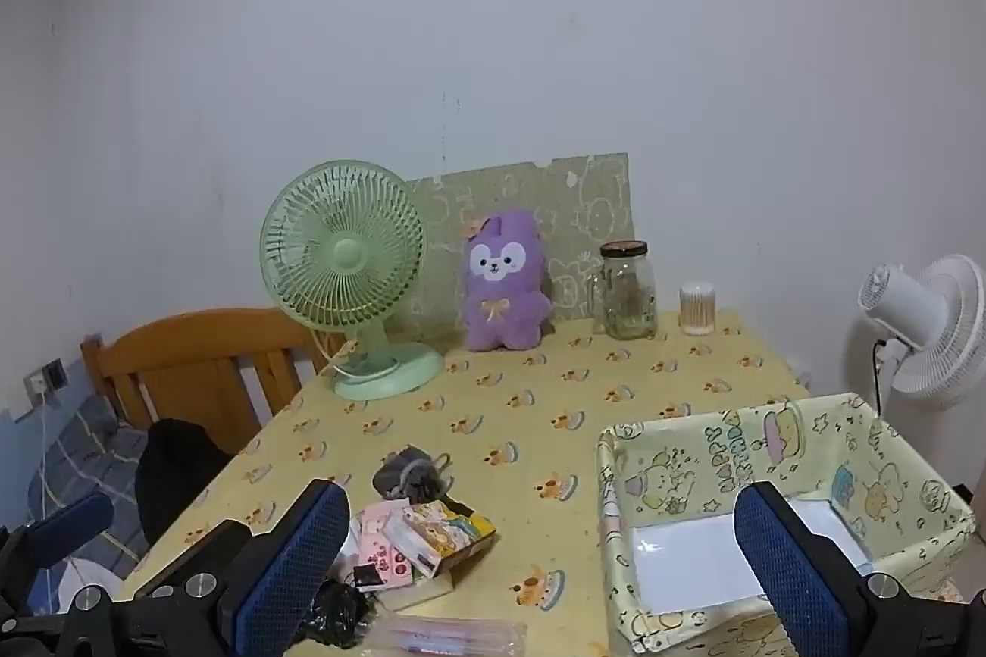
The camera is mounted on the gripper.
Q: Poking the yellow patterned box at x=828, y=447 so it moves toward the image's vertical centre line: left or right side? Answer in JSON.
A: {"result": "right"}
Q: Would the claim 'the white floor fan at x=942, y=314 sits to the left of the purple plush rabbit at x=508, y=307 from the camera's view' be a mistake? Answer in JSON.
A: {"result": "yes"}
